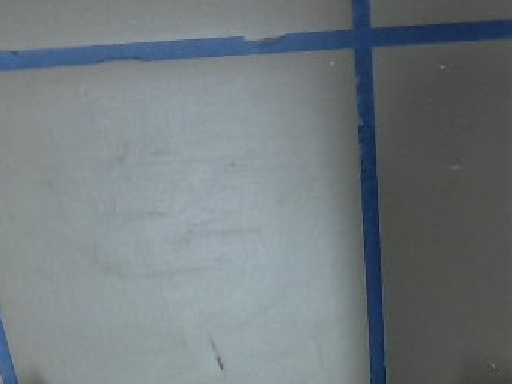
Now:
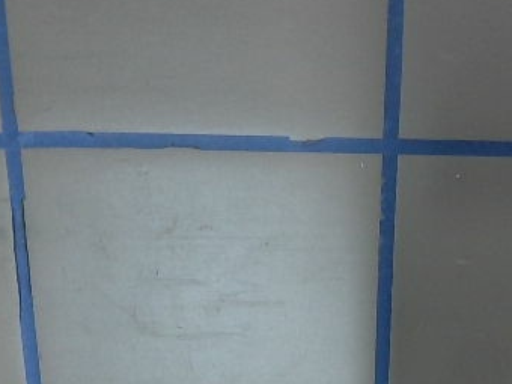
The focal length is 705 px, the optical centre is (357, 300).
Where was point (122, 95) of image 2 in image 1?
[44, 2]
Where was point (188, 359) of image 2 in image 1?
[161, 298]
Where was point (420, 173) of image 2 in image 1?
[399, 68]
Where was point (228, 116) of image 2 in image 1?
[170, 18]
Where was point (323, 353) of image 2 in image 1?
[307, 280]
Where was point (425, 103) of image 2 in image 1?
out of view
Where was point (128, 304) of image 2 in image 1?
[87, 245]
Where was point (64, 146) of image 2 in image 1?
out of view
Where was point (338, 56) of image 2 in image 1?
out of view
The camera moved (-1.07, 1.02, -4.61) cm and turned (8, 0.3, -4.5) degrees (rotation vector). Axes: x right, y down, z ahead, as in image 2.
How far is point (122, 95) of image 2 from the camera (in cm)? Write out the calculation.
Same point in image 1: (44, 2)
Lens distortion: small
Corrected for the turn = (44, 2) rotated by (-8, -0.3, 4.5) degrees = (75, 89)
Shift in x = 75 − 122 = -47 px
Pixels from centre = 75 − 357 = -282 px
Depth = (focal length × move right − pixels from centre × move ahead) ÷ shift = (705 × (-1.07) − (-282) × (-4.61)) ÷ (-47) = (-754.35 − 1300.02) ÷ (-47) = -2054.37 ÷ (-47) = 43.7 cm
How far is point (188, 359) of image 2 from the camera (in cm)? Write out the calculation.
Same point in image 1: (161, 298)
Lens distortion: small
Corrected for the turn = (161, 298) rotated by (-8, -0.3, 4.5) degrees = (152, 381)
Shift in x = 152 − 188 = -36 px
Pixels from centre = 152 − 357 = -205 px
Depth = (focal length × move right − pixels from centre × move ahead) ÷ shift = (705 × (-1.07) − (-205) × (-4.61)) ÷ (-36) = (-754.35 − 945.05) ÷ (-36) = -1699.4 ÷ (-36) = 47.2 cm
